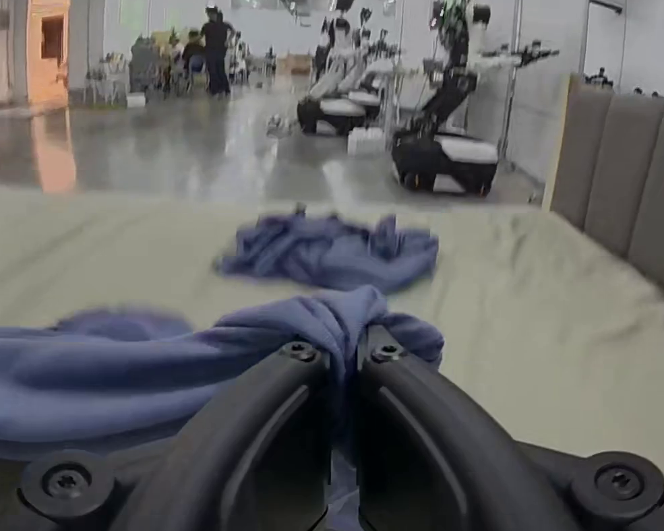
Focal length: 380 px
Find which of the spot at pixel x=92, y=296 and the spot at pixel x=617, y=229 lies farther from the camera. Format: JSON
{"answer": "spot at pixel x=617, y=229"}
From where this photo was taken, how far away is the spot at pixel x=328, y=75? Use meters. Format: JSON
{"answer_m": 3.63}
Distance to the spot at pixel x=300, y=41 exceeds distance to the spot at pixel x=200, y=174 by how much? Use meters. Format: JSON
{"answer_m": 3.87}
